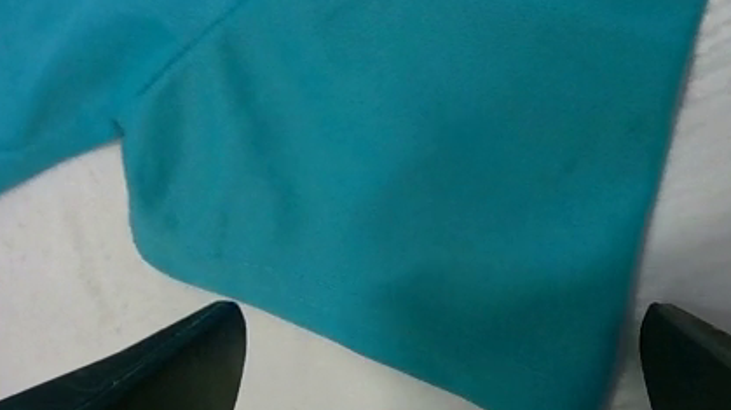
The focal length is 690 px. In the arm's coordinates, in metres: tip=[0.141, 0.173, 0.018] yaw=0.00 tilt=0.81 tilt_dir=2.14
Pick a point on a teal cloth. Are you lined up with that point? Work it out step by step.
Teal cloth: at (381, 42)
Where the gripper would land if lowered straight down: (472, 287)
Gap right in the image ≈ -0.028 m
Gap up in the image ≈ 0.058 m
Image right, in the arm's axes = (cos(yaw), sin(yaw)) = (cos(0.00), sin(0.00)) = (1.000, 0.000)
Image up, in the arm's axes = (-sin(yaw), cos(yaw)) = (0.000, 1.000)
Move = gap right · image right + gap up · image up = -0.028 · (1.000, 0.000) + 0.058 · (0.000, 1.000) = (-0.028, 0.058) m
Target = tip + move = (0.141, 0.173) + (-0.028, 0.058) = (0.113, 0.231) m
Distance to move = √((-0.028)² + 0.058²) = 0.064 m
Lined up (within 0.02 m)? 0.064 ≥ 0.02, so no
